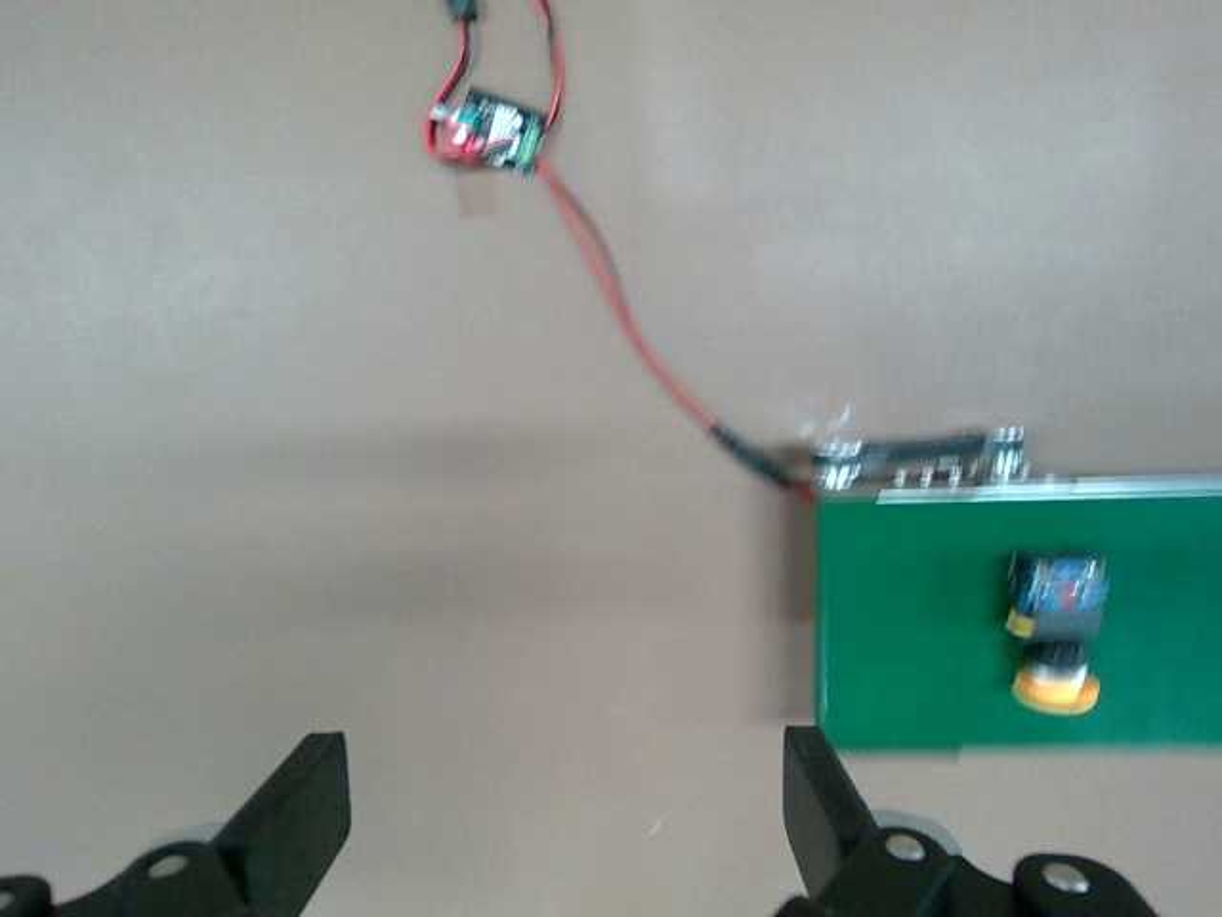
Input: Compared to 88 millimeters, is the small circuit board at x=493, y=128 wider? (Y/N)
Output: N
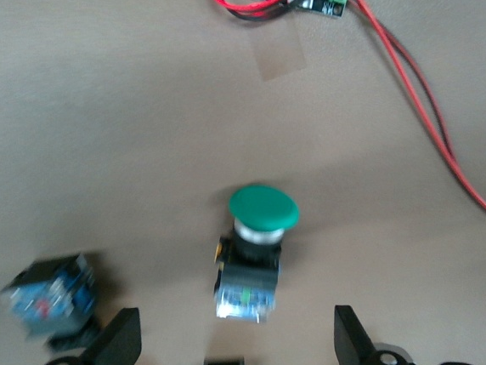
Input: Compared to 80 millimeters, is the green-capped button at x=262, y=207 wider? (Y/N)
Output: N
